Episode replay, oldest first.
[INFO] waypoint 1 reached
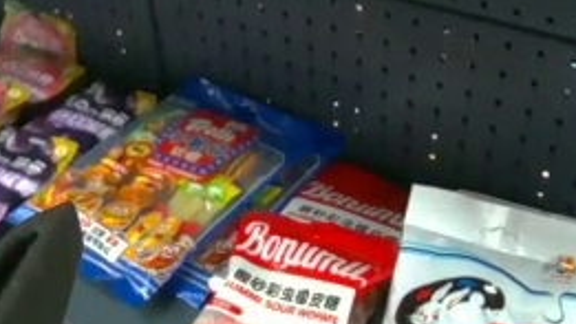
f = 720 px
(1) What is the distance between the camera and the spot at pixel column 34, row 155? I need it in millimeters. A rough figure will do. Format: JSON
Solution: {"estimate_mm": 690}
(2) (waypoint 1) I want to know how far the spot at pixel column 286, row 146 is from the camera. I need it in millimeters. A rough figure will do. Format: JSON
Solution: {"estimate_mm": 648}
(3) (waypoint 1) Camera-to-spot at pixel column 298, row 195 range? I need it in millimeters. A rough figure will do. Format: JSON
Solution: {"estimate_mm": 623}
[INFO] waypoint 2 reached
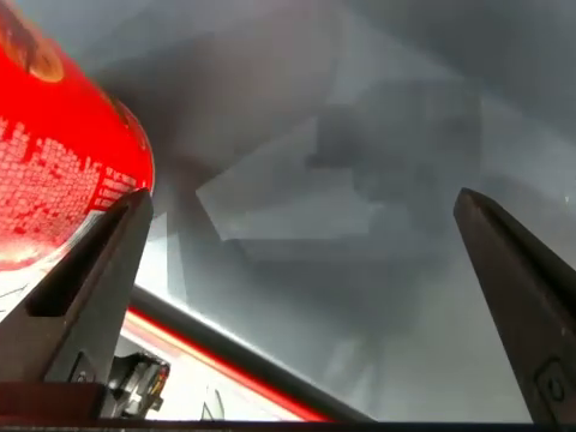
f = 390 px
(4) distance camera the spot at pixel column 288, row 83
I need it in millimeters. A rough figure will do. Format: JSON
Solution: {"estimate_mm": 160}
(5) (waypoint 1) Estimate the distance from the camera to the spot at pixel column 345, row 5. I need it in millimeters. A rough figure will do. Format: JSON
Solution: {"estimate_mm": 595}
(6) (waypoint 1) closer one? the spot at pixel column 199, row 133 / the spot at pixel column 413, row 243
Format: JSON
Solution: {"estimate": "spot at pixel column 413, row 243"}
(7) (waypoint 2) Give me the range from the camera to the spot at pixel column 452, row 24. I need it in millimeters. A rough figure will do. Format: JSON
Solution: {"estimate_mm": 167}
